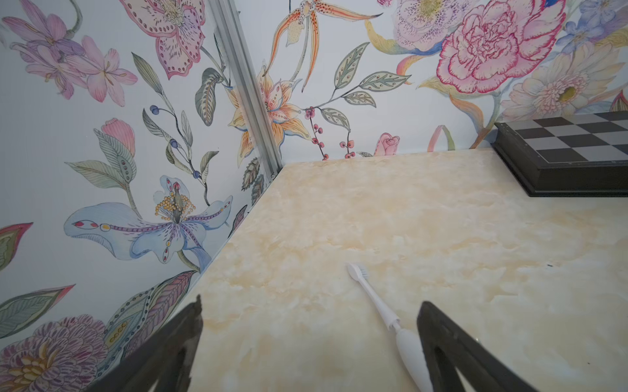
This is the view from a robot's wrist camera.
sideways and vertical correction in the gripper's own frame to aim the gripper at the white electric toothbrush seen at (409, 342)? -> right 7.4 cm; down 8.2 cm
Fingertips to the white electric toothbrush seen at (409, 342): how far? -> about 11.7 cm
